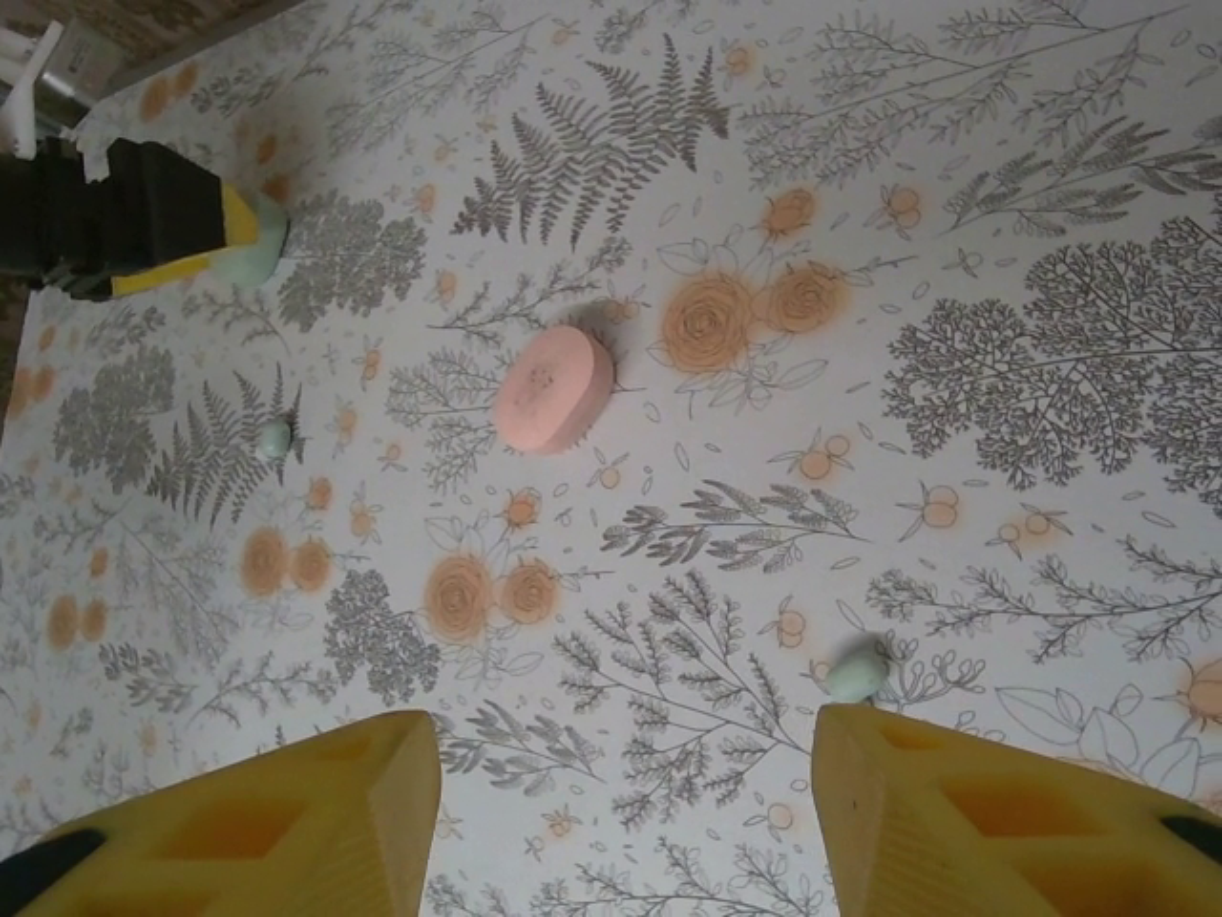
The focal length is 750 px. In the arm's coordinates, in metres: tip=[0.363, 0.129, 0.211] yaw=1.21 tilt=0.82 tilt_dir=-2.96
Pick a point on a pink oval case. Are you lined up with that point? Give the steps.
Pink oval case: pixel (554, 392)
Going straight down, the gripper lands at: (889, 674)
Offset right in the image ≈ -0.121 m
Offset up in the image ≈ 0.116 m
Image right, in the arm's axes = (cos(yaw), sin(yaw)) = (cos(1.21), sin(1.21)) = (0.353, 0.936)
Image up, in the arm's axes = (-sin(yaw), cos(yaw)) = (-0.936, 0.353)
Move = offset right · image right + offset up · image up = -0.121 · (0.353, 0.936) + 0.116 · (-0.936, 0.353) = (-0.151, -0.072) m
Goal = tip + move = (0.363, 0.129) + (-0.151, -0.072) = (0.212, 0.057) m
Length of the move = √((-0.151)² + (-0.072)²) = 0.167 m
Lined up (within 0.02 m)? 0.167 ≥ 0.02, so no
